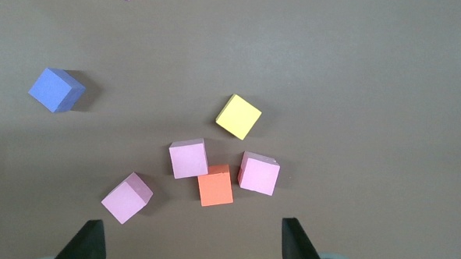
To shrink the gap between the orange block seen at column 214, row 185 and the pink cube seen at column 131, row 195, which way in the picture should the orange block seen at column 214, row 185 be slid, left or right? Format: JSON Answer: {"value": "left"}
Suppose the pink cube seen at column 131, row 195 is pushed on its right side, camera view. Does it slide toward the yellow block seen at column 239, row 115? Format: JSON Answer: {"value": "no"}
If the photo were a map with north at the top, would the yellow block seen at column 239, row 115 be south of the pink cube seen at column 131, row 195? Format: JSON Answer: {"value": "no"}
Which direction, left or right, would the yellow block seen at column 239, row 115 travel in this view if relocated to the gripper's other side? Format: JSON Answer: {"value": "left"}
